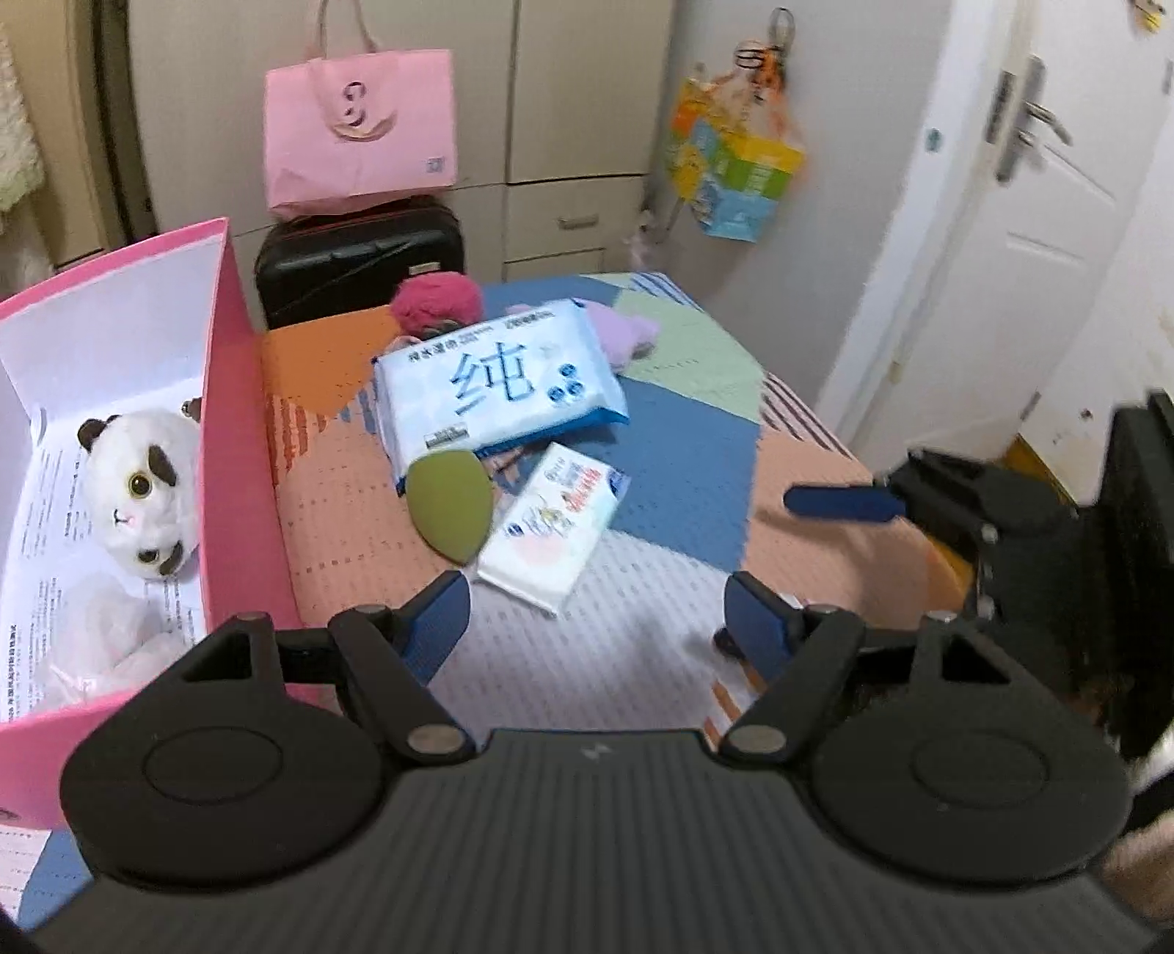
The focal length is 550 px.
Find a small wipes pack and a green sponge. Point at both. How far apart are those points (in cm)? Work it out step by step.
Small wipes pack: at (550, 524), depth ≈ 24.2 cm
Green sponge: at (448, 506), depth ≈ 23.4 cm
Offset across the image ≈ 4.5 cm
Depth offset = 24.2 − 23.4 = 0.8 cm
Straight-line distance = √(offset across the image² + depth offset²) = √(4.5² + 0.8²) = 4.6 cm
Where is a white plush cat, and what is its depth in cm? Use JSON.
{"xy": [143, 492], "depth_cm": 17.2}
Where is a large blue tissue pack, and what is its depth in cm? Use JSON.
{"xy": [500, 389], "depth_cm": 27.5}
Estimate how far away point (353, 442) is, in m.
0.29
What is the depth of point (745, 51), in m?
0.70
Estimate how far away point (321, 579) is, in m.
0.23
